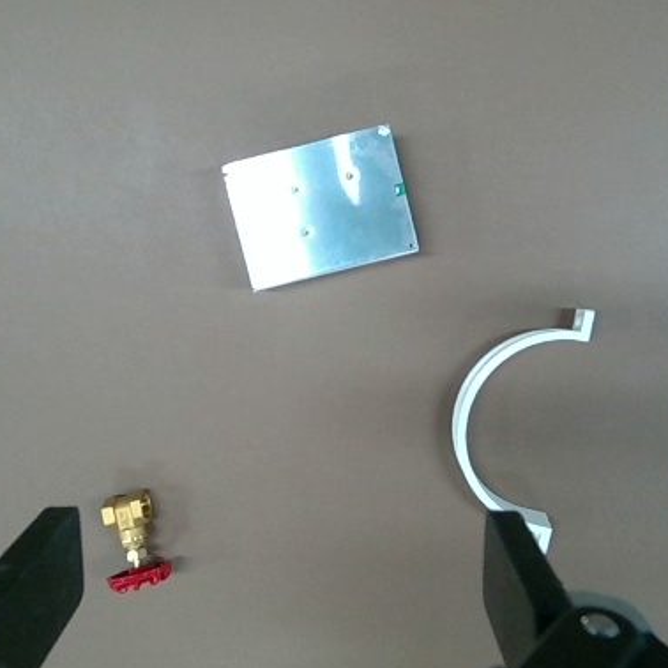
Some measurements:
Question: Where is the metal plate at (322, 205) relative to my fingertips, in my own frame? Reply in plain English.
Answer: Travel 0.7 cm to the right, 9.3 cm up and 36.3 cm forward.

Question: In the photo, does the white curved bracket at (518, 343) appear to the left of the hand? Yes or no?
Answer: No

Question: How far does the white curved bracket at (518, 343) lie from the point of view of this shot? Reply in plain English.
Answer: That's 53.5 cm.

